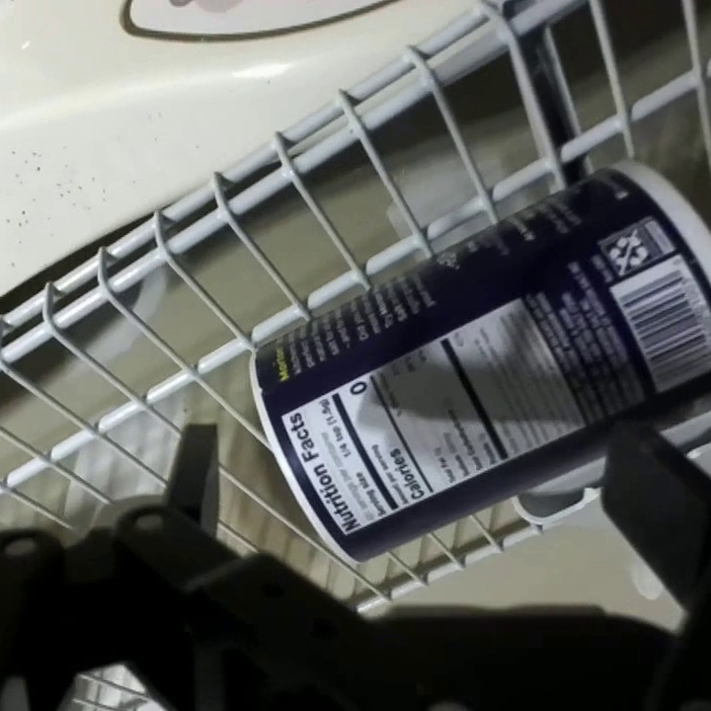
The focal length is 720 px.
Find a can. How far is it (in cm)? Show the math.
Position in the image: (447, 391)
Endpoints: (446, 250), (559, 474)
Span in pixels = √((559 - 446)² + (474 - 250)²) = 251 px
True span ≈ 7.7 cm
Depth = focal length × true span / span in pixels = 720 × 7.7 / 251 = 22.1 cm
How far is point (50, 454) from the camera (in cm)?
30.0
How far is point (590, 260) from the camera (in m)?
0.202
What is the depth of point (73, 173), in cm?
45.5
